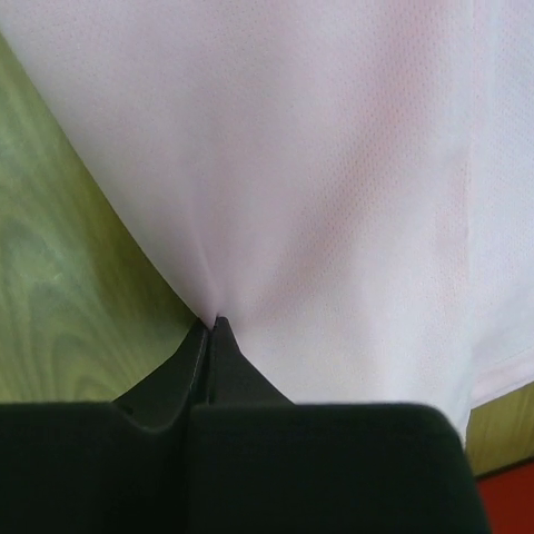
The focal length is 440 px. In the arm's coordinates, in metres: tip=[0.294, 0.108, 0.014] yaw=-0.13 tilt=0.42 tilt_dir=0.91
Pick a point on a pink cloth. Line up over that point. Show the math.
Pink cloth: at (348, 177)
Where the gripper would land: (209, 322)
Error right in the image ≈ 0.044 m
Error up in the image ≈ 0.049 m
Image right, in the arm's axes = (cos(yaw), sin(yaw)) = (cos(-0.13), sin(-0.13)) = (0.992, -0.130)
Image up, in the arm's axes = (-sin(yaw), cos(yaw)) = (0.130, 0.992)
Move = error right · image right + error up · image up = 0.044 · (0.992, -0.130) + 0.049 · (0.130, 0.992) = (0.050, 0.043) m
New position = tip + move = (0.294, 0.108) + (0.050, 0.043) = (0.344, 0.151) m
Distance to move = √(0.050² + 0.043²) = 0.066 m
Already lined up (within 0.02 m)? 0.066 ≥ 0.02, so no
